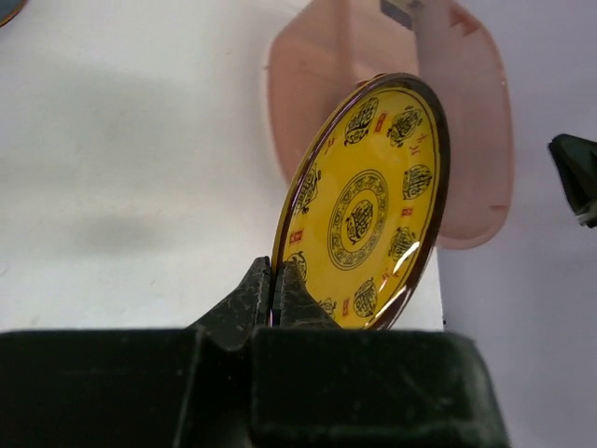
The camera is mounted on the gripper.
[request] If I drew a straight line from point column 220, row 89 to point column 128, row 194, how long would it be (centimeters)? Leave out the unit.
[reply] 16.6
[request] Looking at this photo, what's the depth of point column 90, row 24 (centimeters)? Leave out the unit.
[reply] 33.4
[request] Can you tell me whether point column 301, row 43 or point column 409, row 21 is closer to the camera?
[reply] point column 301, row 43
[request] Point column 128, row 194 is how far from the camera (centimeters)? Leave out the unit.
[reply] 34.5
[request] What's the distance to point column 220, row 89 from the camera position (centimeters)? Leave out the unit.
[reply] 42.1
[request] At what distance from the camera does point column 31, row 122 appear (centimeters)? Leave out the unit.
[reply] 29.9
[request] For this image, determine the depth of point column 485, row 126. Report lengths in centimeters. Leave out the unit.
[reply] 61.6
